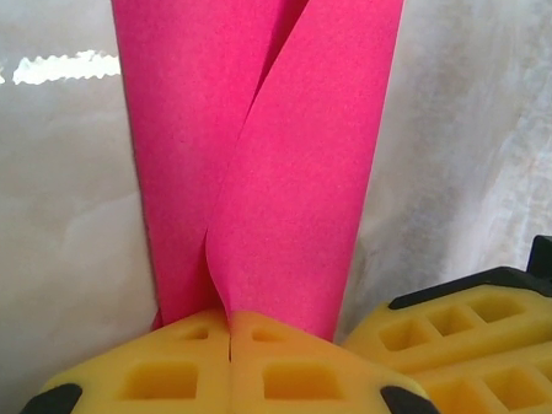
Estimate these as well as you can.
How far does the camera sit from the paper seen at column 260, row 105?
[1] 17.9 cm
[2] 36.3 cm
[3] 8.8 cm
[3]
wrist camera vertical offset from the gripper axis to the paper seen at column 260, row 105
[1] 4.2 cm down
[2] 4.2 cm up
[2]
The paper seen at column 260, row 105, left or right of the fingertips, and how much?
0.5 cm right
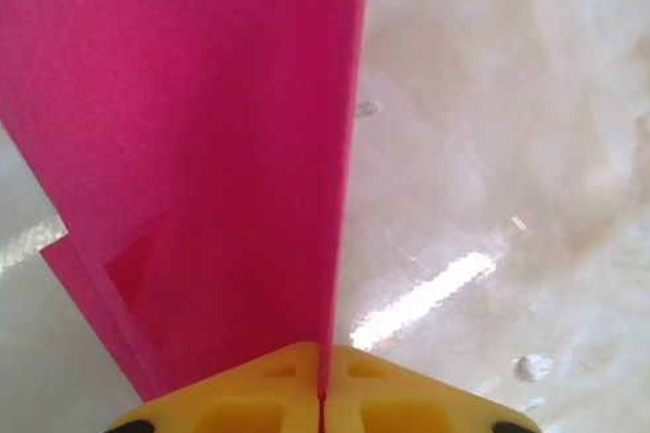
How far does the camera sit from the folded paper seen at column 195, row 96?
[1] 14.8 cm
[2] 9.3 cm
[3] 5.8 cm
[2]
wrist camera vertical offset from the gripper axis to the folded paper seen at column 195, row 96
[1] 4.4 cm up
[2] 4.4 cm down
[1]
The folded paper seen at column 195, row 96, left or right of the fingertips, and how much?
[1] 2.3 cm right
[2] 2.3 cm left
[2]
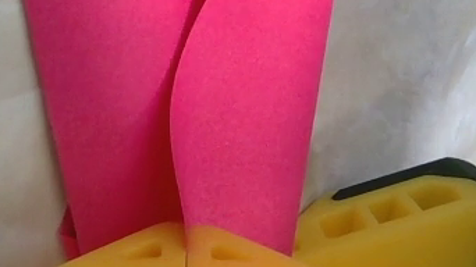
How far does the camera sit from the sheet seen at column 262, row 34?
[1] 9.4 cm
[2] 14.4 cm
[1]
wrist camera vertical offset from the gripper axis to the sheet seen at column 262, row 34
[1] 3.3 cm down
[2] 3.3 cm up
[2]
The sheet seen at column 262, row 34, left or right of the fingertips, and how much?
1.3 cm right
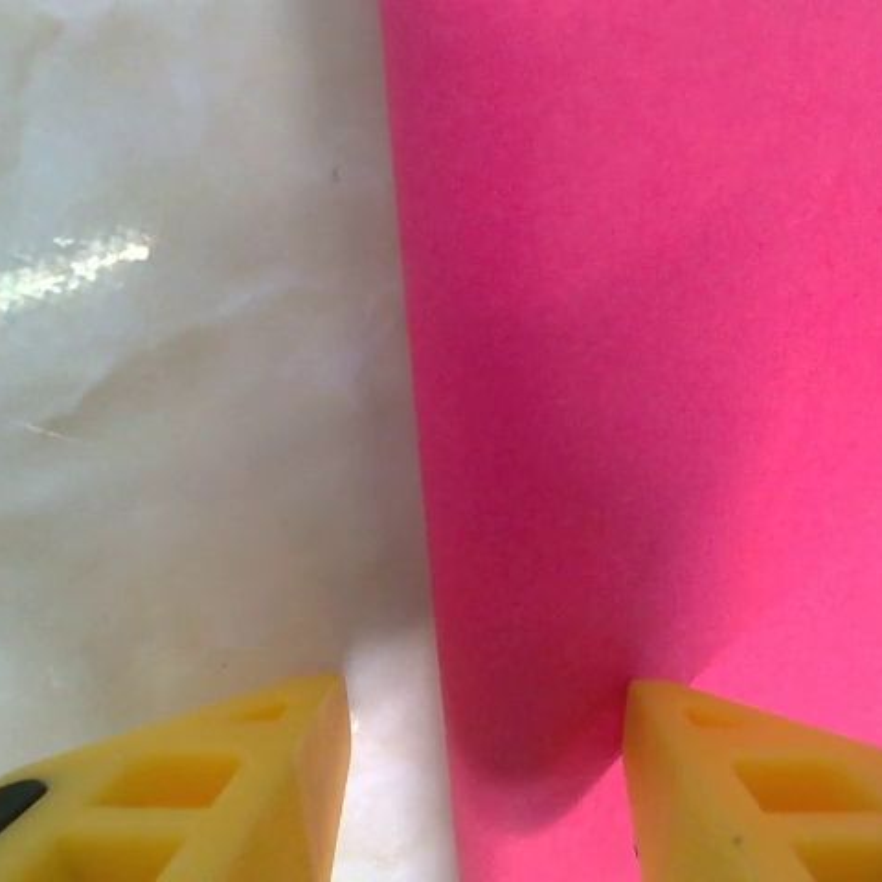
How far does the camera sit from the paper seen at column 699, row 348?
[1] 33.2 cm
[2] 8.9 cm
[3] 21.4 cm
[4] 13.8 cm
[2]
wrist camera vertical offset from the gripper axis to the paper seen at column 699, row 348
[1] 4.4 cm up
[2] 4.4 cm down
[1]
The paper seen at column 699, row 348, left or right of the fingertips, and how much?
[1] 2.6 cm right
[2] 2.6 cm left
[1]
